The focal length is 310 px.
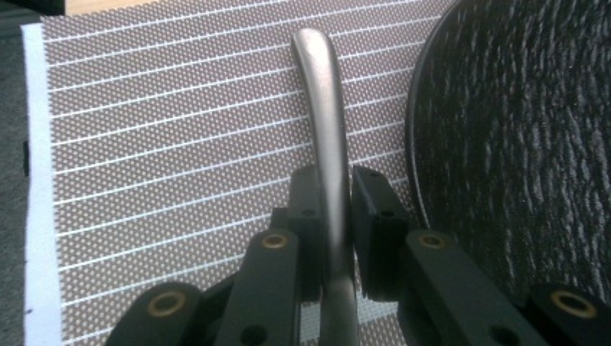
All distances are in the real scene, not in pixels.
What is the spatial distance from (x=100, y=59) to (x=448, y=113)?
0.15 metres

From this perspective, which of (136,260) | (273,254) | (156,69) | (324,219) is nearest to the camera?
(273,254)

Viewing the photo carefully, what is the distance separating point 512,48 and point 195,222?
6.15 inches

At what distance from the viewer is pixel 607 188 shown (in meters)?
0.13

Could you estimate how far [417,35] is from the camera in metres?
0.15

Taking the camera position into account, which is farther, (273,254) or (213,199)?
(213,199)

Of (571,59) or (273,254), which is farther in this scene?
(571,59)

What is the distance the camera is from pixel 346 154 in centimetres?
10.5

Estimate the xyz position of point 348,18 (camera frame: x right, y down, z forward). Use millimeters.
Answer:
(22, -77, 154)

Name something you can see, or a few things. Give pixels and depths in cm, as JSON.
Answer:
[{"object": "dark plate", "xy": [519, 144], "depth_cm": 13.0}]

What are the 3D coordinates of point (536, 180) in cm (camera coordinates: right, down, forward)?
(9.5, 0.3, 12.6)

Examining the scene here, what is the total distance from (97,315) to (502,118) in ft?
0.58

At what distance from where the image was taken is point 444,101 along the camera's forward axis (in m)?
0.12

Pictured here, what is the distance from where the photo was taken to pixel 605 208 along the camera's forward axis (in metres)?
0.12

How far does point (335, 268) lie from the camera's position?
8.9 centimetres

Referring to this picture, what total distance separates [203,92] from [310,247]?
9.4 centimetres

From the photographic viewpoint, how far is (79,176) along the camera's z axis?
12.6 cm

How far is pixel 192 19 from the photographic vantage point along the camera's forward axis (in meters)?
0.15
